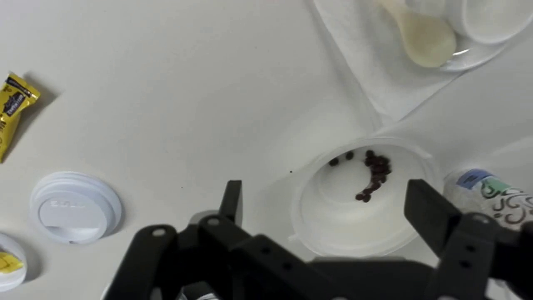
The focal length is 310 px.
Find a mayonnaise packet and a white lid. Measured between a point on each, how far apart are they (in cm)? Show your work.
Mayonnaise packet: pixel (19, 94), depth ≈ 27.3 cm
White lid: pixel (75, 202), depth ≈ 34.1 cm
Offset across the image ≈ 10.8 cm
Depth offset = 34.1 - 27.3 = 6.8 cm
Straight-line distance = √(offset across the image² + depth offset²) = √(10.8² + 6.8²) = 12.8 cm
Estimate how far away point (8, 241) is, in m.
0.354
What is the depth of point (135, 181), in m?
0.335
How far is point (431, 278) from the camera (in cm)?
7.7
